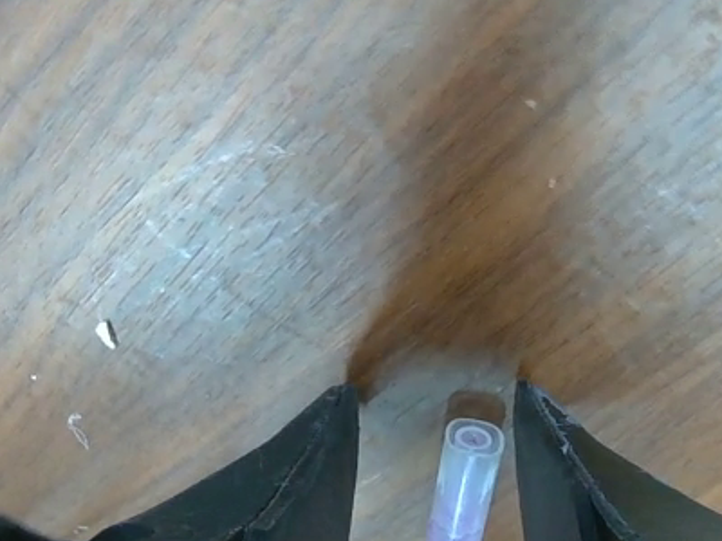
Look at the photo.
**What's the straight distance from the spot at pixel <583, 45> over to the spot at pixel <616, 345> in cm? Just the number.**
5.8

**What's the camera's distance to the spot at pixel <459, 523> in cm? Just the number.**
15.2

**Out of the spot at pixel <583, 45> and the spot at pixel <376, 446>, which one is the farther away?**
spot at pixel <376, 446>

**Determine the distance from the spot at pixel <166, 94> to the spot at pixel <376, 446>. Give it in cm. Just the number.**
8.4

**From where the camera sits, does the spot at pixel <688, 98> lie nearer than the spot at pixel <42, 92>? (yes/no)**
yes

